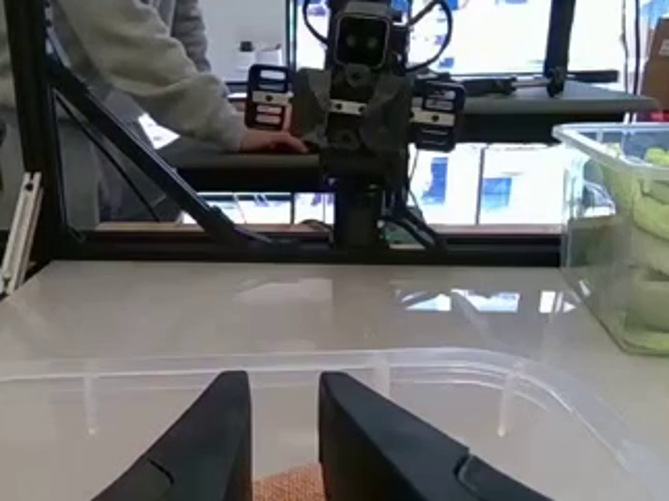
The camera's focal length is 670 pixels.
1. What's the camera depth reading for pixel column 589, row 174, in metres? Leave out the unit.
0.653
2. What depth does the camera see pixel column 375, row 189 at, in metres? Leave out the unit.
0.763
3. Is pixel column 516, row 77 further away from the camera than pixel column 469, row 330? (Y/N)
Y
